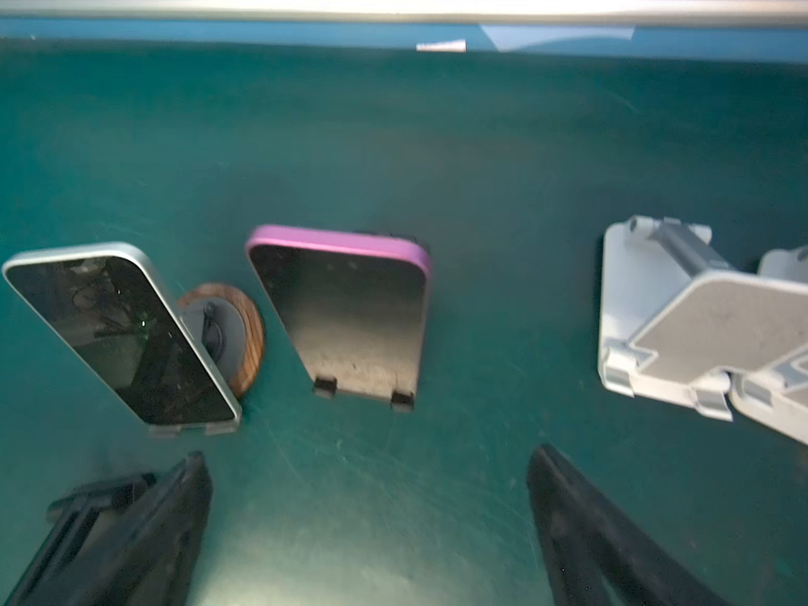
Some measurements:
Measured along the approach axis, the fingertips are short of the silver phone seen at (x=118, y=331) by 10 cm.
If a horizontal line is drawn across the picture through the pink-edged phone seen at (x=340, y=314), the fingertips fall below it.
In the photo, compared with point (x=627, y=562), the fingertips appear higher.
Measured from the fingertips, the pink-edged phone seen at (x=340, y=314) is 8 cm away.
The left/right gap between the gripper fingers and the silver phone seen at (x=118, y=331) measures 14 cm left.
